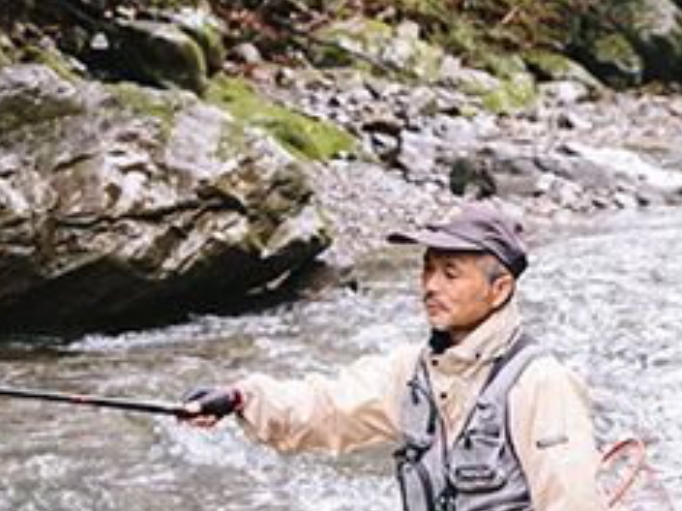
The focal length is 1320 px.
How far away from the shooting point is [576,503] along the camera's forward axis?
3.05 metres

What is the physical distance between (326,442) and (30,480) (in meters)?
2.74

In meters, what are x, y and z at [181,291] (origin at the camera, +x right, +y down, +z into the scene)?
(-0.98, 0.22, 8.13)

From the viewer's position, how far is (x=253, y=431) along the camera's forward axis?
346 cm

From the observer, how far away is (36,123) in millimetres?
7873

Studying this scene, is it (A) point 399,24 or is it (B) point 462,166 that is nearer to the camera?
(B) point 462,166

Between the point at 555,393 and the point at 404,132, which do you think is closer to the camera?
the point at 555,393

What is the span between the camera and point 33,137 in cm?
779

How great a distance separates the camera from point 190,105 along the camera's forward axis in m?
8.75

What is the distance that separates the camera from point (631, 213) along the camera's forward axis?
12331mm

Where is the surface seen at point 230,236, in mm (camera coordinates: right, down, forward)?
(-684, -117, 8184)

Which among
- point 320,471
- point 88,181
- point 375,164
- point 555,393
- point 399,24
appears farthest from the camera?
point 399,24

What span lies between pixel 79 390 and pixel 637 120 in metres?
12.2

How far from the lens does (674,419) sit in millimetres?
7124

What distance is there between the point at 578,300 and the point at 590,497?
245 inches

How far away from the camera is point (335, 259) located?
9.83 m

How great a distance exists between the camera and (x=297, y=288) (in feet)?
29.8

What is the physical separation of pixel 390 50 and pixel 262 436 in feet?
42.3

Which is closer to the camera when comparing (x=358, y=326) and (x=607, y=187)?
(x=358, y=326)

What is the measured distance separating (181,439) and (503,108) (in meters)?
10.4

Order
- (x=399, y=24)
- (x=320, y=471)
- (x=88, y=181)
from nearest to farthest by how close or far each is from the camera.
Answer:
(x=320, y=471)
(x=88, y=181)
(x=399, y=24)

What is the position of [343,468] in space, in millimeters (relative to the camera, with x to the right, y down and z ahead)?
(7, 999, 6251)

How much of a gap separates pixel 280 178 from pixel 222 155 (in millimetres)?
460
